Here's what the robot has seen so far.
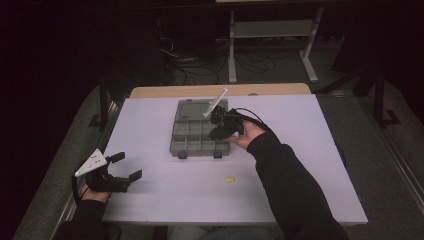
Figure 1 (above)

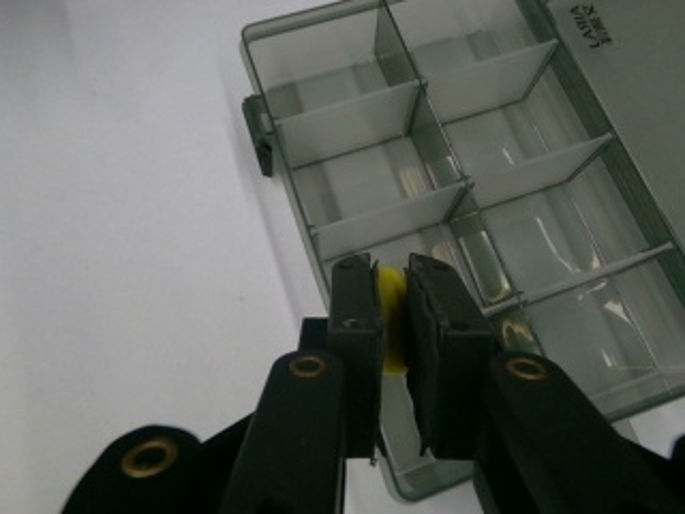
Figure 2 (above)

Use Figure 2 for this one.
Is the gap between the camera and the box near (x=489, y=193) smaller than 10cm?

No

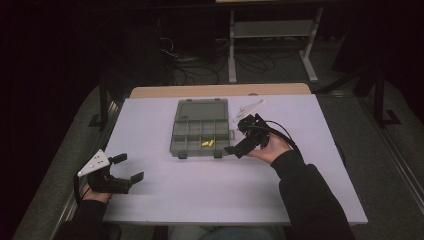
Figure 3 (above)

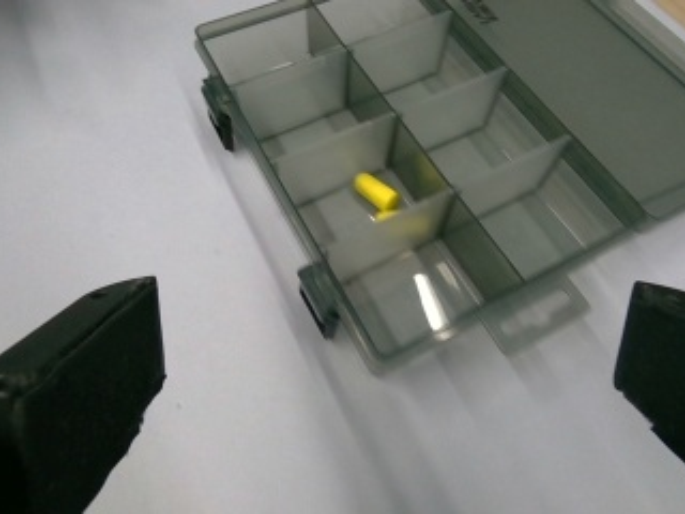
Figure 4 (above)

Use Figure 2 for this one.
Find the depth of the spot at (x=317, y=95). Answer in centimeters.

23.4cm or so.

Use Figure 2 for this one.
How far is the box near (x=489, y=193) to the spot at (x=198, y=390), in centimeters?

Approximately 14.9cm.

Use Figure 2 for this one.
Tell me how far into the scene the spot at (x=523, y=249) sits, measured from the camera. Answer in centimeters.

Close to 21.3cm.

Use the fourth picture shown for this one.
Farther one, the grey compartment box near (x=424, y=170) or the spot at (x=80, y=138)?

It would be the spot at (x=80, y=138).

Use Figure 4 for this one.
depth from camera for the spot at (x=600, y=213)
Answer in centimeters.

That's 23.5cm.

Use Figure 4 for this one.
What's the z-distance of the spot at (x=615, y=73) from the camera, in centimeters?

It's 27.4cm away.

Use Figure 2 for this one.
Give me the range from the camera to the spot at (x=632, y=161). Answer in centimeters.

The depth is 18.1cm.

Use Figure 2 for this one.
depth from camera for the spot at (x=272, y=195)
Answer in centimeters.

About 22.0cm from the camera.

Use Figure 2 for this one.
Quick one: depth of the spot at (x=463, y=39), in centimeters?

24.2cm.

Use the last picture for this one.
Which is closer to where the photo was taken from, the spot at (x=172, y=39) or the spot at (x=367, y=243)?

The spot at (x=367, y=243), by the look of it.

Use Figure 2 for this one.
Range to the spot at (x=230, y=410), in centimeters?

It's about 19.3cm away.

